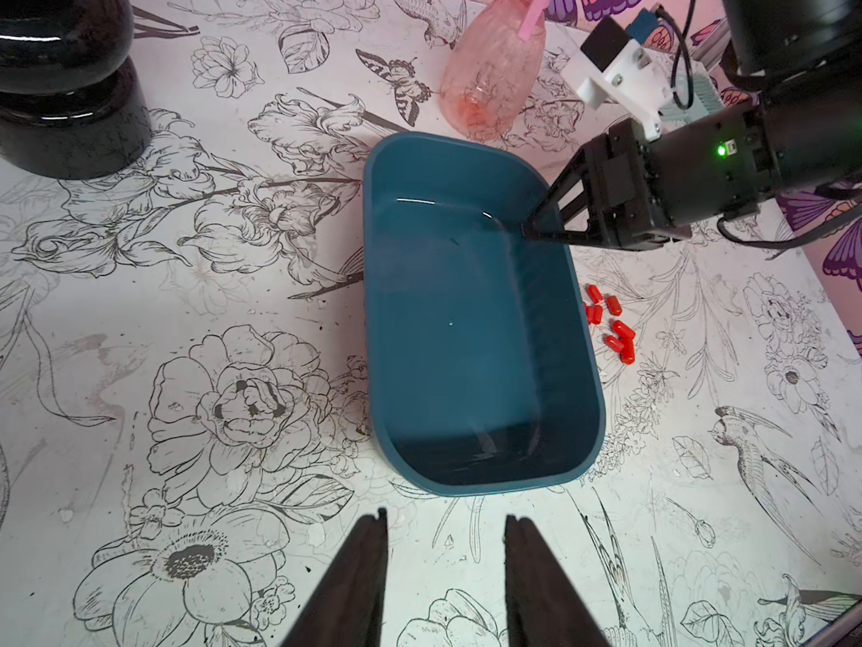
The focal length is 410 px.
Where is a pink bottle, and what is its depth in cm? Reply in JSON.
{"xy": [494, 63], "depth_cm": 34.4}
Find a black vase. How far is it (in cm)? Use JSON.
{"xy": [17, 18], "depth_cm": 19.2}
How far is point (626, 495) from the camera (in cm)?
33.9
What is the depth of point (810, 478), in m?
0.428
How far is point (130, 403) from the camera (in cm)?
23.9
